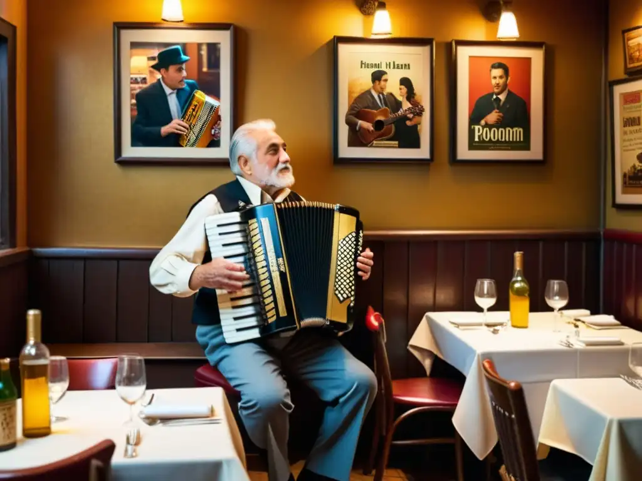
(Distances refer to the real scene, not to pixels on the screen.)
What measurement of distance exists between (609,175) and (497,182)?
0.58m

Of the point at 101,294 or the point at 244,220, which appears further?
the point at 101,294

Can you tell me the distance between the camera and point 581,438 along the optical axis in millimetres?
1993

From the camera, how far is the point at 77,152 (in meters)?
3.47

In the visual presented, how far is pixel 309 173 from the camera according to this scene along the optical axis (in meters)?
3.59

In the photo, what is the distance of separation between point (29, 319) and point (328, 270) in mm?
1367

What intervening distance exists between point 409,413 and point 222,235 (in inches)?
41.9

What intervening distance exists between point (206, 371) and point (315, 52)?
168 cm

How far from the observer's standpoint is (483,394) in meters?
2.69

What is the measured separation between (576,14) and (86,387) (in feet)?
10.0

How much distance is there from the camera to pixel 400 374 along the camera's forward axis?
3.61 metres

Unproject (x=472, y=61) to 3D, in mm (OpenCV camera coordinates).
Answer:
(782, -928, 3625)

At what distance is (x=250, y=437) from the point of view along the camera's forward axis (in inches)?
104

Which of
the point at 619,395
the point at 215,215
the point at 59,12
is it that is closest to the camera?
the point at 619,395

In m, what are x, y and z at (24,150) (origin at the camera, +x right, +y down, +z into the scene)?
(-1.44, -0.44, 3.42)

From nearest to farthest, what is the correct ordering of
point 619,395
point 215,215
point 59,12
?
point 619,395
point 215,215
point 59,12

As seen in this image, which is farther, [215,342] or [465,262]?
[465,262]

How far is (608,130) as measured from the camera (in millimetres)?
3668

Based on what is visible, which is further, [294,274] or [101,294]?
[101,294]

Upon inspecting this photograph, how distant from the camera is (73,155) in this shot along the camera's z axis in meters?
3.47

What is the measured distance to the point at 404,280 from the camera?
141 inches

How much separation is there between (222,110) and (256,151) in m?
0.52

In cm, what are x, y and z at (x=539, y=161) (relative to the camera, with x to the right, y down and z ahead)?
(115, -41, 370)
